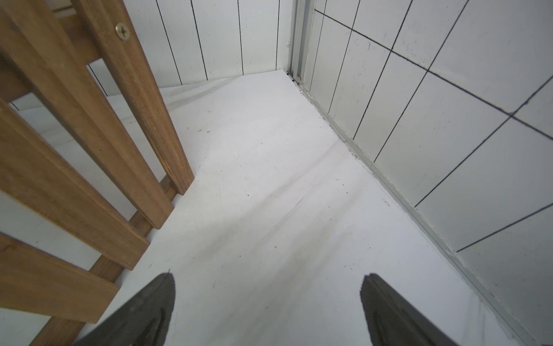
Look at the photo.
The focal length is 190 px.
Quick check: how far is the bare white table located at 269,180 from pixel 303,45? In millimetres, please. Approximately 316 millimetres.
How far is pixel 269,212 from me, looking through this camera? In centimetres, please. Approximately 20.0 centimetres.
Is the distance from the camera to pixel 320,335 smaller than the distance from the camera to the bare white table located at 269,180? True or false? true
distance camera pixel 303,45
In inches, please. 15.8 inches, roughly.
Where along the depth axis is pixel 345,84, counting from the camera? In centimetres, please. It's roughly 33.1 centimetres from the lens.
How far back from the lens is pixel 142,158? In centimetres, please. About 14.7 centimetres from the camera.
